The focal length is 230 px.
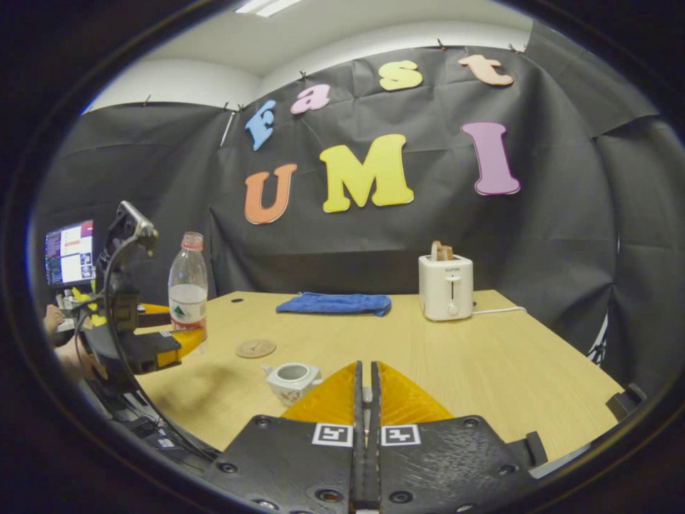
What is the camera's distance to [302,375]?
0.818 ft

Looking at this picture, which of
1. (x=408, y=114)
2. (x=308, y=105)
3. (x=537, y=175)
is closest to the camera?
(x=537, y=175)

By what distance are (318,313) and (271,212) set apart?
0.61 metres

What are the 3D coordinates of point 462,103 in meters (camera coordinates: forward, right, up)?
(0.583, 0.427, 0.680)

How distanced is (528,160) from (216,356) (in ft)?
3.44

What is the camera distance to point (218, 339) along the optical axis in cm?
47.7

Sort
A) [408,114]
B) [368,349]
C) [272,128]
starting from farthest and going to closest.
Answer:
[272,128] > [408,114] > [368,349]

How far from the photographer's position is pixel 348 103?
0.84 m

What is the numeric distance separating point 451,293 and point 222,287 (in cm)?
119.1

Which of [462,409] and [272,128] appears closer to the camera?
[462,409]

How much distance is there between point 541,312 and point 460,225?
444mm

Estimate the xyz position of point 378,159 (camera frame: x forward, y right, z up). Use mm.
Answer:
(774, 125, 416)

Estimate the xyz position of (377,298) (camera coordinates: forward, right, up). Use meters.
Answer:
(0.703, 0.108, -0.150)

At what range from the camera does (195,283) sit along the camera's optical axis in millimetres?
254

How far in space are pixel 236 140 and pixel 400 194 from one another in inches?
45.98

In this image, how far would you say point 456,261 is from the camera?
1.591ft

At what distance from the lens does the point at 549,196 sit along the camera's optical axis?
0.47 m

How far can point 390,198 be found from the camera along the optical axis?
759mm

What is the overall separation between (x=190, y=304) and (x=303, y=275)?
683mm

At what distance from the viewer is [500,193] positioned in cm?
55.3

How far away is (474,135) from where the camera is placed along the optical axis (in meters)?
0.56

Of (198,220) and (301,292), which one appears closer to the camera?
(301,292)

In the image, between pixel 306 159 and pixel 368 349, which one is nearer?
pixel 368 349
